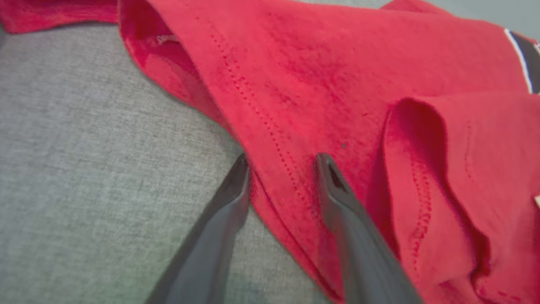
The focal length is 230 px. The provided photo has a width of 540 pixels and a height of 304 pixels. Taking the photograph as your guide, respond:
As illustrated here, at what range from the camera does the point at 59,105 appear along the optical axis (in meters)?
0.090

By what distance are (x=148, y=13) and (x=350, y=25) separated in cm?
9.4

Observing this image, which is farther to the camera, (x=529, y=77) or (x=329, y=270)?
(x=529, y=77)

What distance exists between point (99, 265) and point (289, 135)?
81 mm

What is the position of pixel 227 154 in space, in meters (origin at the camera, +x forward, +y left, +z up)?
(0.098, 0.018, -0.001)

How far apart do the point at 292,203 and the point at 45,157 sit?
0.092 m

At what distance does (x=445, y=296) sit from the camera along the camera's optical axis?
8.7cm

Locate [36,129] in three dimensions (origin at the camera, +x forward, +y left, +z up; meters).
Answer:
(0.085, 0.086, 0.008)

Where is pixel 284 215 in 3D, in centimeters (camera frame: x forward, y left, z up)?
(9.2, -0.6, -2.5)

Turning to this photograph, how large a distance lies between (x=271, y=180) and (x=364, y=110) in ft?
0.174

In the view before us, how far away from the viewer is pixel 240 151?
9.9 cm

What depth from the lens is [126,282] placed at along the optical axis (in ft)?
0.241

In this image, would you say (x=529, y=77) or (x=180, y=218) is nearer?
(x=180, y=218)

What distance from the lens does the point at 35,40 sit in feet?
0.325

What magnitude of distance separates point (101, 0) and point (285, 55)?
3.64 inches

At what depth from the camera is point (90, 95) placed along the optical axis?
0.094 metres

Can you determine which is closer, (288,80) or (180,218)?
(180,218)

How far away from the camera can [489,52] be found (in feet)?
0.360

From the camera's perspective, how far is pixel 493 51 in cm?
11.0

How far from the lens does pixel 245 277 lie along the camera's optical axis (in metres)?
0.082

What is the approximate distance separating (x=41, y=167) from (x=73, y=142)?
0.042 ft
